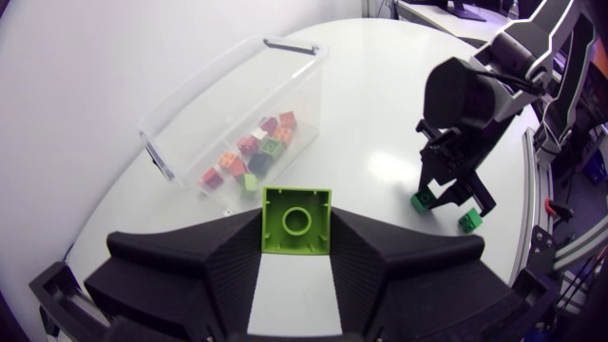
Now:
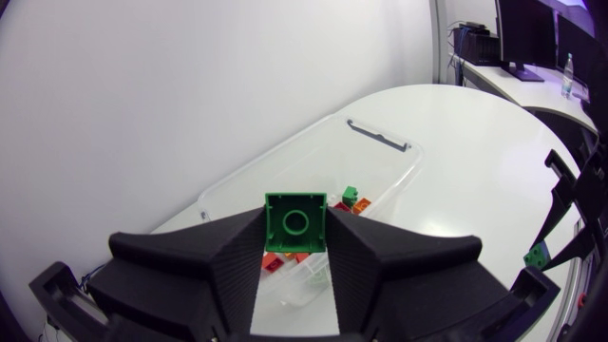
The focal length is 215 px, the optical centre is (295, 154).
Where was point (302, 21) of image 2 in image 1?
out of view
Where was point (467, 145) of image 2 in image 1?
[394, 64]
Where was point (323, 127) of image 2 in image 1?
[242, 49]
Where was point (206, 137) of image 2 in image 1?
[144, 85]
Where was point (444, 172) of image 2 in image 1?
[369, 85]
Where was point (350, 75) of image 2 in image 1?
[277, 14]
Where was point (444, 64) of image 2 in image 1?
[373, 1]
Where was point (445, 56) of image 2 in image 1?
out of view
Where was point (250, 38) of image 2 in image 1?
out of view
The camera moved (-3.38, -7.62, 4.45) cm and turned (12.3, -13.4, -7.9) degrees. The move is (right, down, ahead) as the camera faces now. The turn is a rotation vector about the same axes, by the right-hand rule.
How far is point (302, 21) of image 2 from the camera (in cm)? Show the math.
Same point in image 1: out of view, so can't triangulate
Depth by eye ≈ 54.9 cm
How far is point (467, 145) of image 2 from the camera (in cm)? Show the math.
Same point in image 1: (394, 64)
Lens distortion: too large to triangulate
Depth by eye ≈ 45.1 cm
